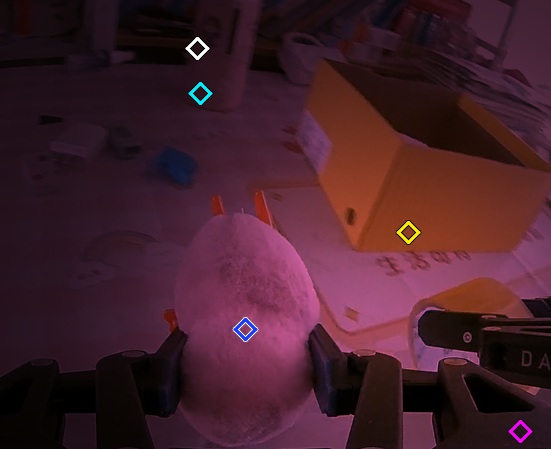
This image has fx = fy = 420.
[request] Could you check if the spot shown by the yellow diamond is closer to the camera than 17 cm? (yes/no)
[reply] No.
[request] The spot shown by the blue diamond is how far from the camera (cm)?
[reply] About 12 cm.
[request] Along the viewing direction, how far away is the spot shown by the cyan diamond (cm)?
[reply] About 55 cm.
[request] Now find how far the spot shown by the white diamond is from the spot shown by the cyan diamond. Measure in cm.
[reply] About 6 cm apart.
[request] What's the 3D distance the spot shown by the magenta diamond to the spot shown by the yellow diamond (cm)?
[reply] Estimated: 35 cm.
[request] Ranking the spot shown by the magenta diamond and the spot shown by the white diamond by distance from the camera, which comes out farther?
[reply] It's the spot shown by the white diamond.
